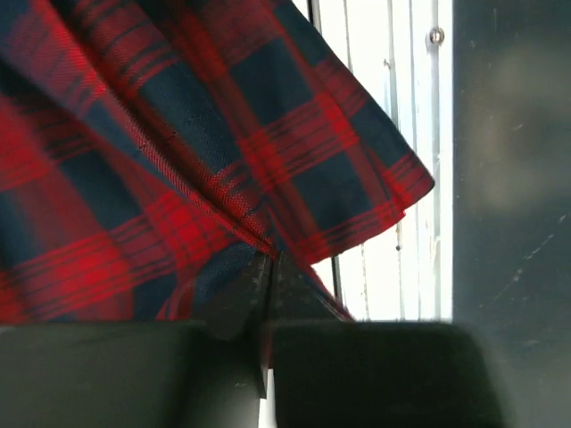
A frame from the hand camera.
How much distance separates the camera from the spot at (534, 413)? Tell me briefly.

About 32.4 cm.

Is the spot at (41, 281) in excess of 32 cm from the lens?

no

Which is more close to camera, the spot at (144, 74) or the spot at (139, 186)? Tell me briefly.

The spot at (144, 74), I think.

